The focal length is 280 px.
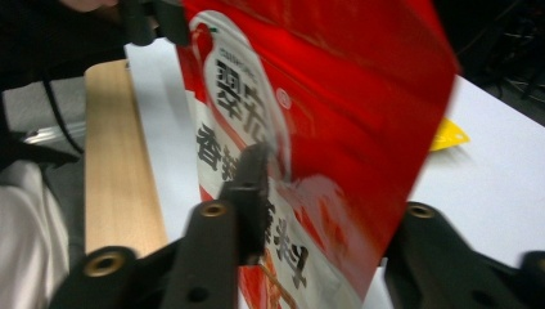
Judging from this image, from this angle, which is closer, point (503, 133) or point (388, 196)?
point (388, 196)

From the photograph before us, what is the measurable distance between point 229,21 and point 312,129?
0.205ft

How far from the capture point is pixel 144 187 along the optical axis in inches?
12.28

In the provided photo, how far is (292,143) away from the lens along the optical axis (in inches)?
3.23

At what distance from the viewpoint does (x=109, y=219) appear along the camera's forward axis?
0.284 m

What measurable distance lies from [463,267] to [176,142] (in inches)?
12.69

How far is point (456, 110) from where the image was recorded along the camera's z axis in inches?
15.73

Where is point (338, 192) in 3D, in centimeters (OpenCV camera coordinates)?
(1.7, 1.0, 7.3)

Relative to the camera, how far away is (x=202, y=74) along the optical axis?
0.136m

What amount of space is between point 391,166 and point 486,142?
389 mm

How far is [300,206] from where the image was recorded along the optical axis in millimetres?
88

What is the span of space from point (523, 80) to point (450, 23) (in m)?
0.699

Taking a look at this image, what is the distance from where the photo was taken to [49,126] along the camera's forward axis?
1.239 meters

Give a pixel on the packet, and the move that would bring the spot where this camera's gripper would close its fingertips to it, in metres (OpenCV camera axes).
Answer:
(334, 97), offset (0.006, -0.020, -0.048)

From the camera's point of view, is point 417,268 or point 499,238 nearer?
point 417,268

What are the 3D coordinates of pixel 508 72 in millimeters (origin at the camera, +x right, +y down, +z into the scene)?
(1322, -454, 1551)

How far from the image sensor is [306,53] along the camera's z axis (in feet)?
0.282

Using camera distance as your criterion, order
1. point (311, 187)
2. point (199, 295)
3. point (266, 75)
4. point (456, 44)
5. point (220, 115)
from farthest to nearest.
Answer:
point (456, 44) > point (220, 115) > point (266, 75) > point (311, 187) > point (199, 295)
